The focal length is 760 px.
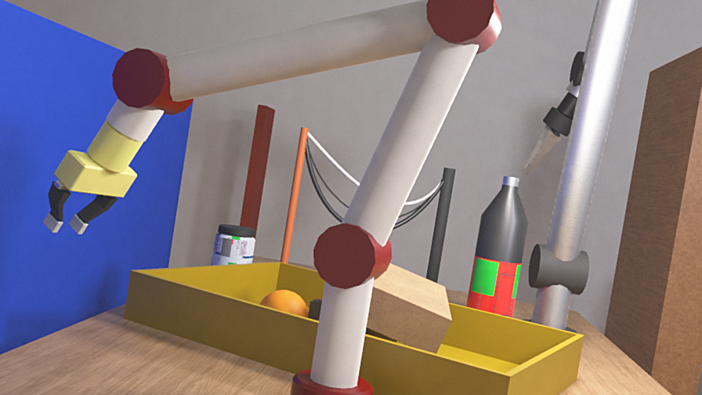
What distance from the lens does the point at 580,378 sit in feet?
4.067

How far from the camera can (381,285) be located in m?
1.074

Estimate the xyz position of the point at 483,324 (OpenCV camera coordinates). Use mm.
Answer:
(224, 216, 1285)

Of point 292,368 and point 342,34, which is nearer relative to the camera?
point 342,34

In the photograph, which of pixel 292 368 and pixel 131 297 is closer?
pixel 292 368

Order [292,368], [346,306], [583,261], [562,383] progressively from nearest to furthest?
1. [346,306]
2. [292,368]
3. [562,383]
4. [583,261]

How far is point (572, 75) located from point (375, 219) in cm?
118.8

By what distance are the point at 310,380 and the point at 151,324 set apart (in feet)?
1.199

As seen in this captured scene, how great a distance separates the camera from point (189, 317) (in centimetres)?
109.1

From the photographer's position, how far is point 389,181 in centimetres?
83.2

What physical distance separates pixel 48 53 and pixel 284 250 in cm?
66.5

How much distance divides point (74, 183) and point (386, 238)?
15.23 inches

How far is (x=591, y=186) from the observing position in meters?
1.418

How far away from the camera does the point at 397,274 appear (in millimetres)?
1179

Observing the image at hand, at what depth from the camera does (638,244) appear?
2.505 m

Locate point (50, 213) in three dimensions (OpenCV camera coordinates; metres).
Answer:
(-0.381, 0.020, 0.959)

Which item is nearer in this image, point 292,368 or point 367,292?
point 367,292

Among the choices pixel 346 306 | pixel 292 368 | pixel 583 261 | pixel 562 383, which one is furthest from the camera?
pixel 583 261

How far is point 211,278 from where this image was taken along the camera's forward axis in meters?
1.311

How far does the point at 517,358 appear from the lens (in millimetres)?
1254

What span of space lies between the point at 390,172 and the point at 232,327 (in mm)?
371

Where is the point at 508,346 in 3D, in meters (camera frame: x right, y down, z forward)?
(0.262, 0.248, 1.262)

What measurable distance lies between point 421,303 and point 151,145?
1.015 meters
